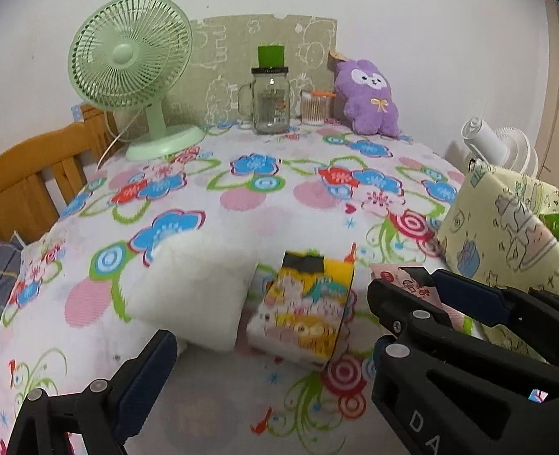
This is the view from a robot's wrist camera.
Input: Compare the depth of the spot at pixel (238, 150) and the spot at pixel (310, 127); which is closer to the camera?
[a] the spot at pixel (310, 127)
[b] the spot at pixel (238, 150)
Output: b
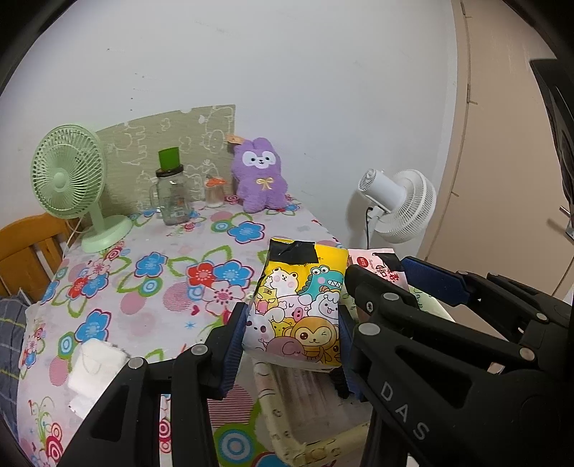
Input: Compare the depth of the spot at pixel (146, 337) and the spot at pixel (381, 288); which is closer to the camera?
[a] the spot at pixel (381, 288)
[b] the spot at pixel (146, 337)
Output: a
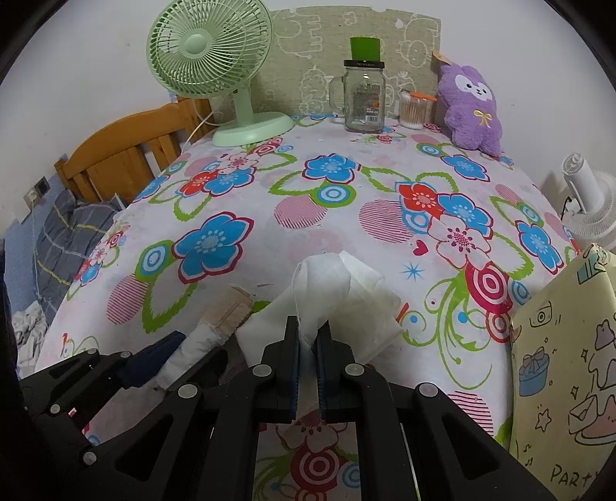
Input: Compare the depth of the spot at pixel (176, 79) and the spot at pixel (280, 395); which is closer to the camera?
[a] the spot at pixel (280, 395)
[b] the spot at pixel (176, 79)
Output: a
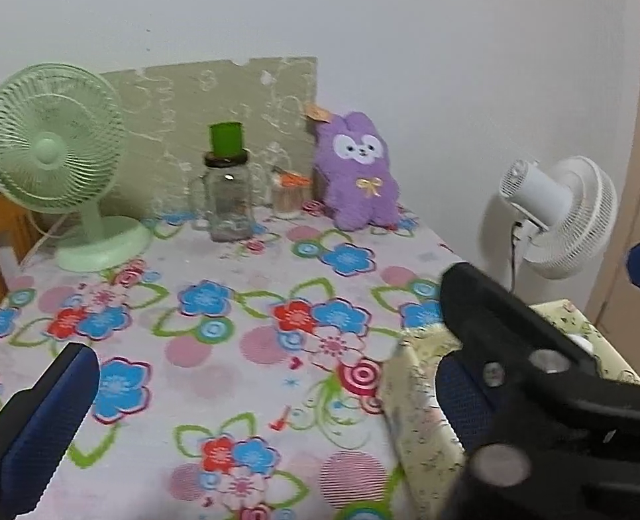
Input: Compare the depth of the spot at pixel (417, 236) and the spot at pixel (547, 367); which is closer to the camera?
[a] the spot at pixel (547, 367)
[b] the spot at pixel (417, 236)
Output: a
